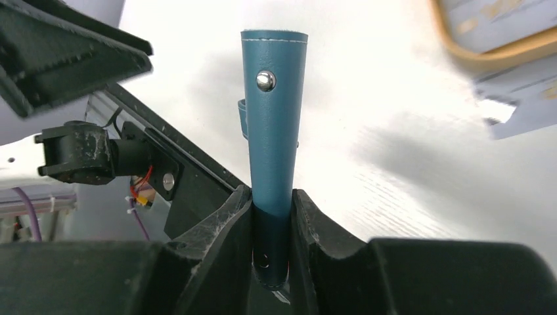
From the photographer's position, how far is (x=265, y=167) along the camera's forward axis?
103 mm

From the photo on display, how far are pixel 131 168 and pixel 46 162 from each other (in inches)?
4.42

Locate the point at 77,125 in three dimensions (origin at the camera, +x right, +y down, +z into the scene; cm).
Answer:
(-27.7, -4.3, 39.1)

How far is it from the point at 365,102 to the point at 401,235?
0.130 m

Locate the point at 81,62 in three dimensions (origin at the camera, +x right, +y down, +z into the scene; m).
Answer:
(-0.129, -0.063, 0.186)

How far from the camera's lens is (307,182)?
31.7cm

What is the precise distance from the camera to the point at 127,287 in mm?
30

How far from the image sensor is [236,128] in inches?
14.94

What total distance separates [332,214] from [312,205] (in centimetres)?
20.0

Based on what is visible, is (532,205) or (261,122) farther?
(532,205)

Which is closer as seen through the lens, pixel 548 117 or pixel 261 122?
pixel 261 122

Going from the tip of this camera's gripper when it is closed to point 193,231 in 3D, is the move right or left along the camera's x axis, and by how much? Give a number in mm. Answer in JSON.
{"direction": "left", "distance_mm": 22}

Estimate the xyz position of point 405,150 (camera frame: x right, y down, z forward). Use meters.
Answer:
(0.118, -0.005, 0.257)

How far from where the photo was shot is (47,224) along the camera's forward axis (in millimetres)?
828

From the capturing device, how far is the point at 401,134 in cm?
25.9

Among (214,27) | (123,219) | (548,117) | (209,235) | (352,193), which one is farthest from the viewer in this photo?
(123,219)

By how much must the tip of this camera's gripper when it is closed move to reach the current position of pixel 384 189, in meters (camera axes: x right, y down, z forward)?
(0.105, 0.013, 0.118)

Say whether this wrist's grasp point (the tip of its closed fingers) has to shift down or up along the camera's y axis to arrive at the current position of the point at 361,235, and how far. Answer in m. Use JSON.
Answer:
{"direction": "down", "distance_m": 0.061}

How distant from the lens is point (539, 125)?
203 mm

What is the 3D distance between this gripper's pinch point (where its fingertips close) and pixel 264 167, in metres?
0.049

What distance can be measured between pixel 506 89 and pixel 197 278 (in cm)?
26.4

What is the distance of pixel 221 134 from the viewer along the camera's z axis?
0.397 meters

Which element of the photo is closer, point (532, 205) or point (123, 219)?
point (532, 205)

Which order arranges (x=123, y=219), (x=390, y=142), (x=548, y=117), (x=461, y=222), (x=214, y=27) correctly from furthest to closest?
(x=123, y=219) > (x=214, y=27) > (x=390, y=142) > (x=461, y=222) > (x=548, y=117)

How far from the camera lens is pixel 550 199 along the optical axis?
7.88 inches

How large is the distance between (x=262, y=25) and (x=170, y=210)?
1.042 ft

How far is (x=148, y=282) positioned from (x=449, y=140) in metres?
0.262
